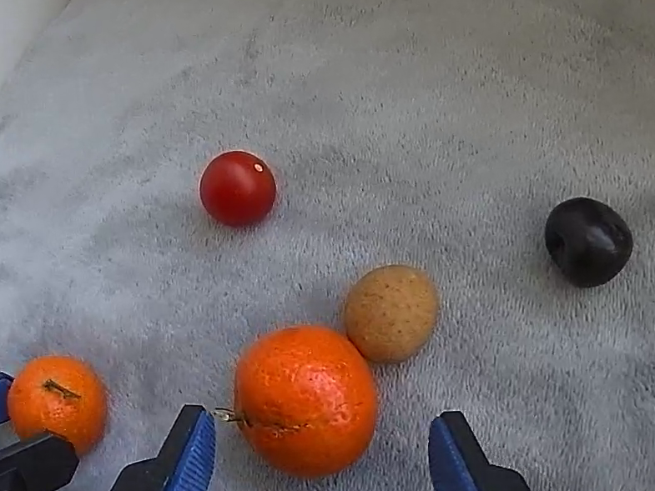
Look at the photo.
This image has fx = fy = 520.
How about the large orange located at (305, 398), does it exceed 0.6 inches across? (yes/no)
yes

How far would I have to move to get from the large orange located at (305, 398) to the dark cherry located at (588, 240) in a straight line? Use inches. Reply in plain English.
Around 3.2 inches, point to point.

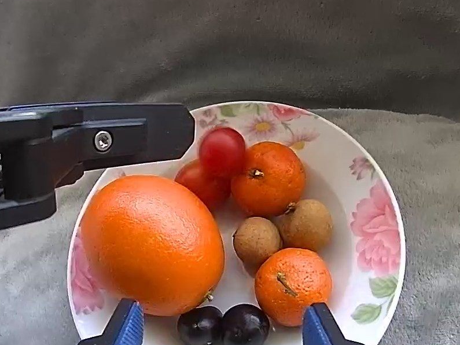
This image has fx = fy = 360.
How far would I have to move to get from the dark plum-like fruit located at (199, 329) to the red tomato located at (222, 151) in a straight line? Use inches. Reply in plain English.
Around 3.5 inches, point to point.

